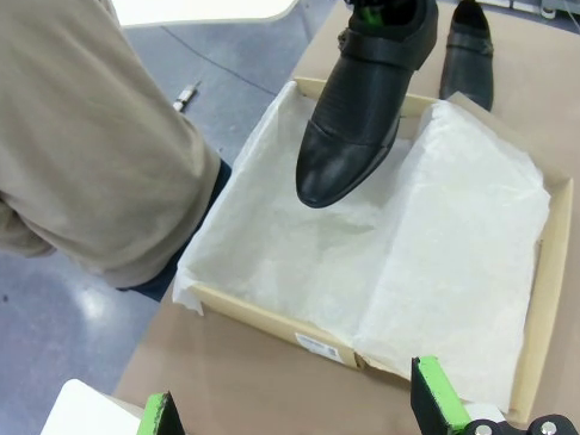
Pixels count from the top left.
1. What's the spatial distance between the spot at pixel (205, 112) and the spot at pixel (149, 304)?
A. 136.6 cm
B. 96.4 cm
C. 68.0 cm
B
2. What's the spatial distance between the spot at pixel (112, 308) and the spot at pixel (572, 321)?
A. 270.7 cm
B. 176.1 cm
B
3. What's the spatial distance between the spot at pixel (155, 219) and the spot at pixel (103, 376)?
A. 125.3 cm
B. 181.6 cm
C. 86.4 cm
A
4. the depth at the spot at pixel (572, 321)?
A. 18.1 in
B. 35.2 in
A
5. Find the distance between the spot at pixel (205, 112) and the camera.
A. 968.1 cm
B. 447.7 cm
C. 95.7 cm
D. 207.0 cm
D
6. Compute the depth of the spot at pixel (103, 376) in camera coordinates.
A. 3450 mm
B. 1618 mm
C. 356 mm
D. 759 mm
B
